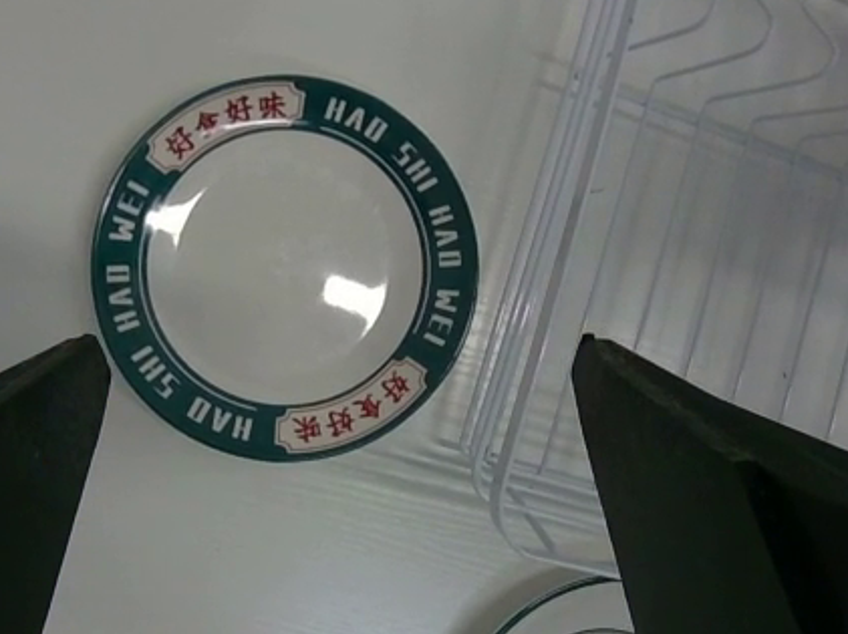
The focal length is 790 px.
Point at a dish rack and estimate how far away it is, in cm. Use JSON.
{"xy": [770, 210], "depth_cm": 43.5}
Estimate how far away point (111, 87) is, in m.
0.368
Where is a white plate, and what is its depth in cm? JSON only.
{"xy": [287, 244], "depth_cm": 37.9}
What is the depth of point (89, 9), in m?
0.368
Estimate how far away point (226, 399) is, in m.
0.370
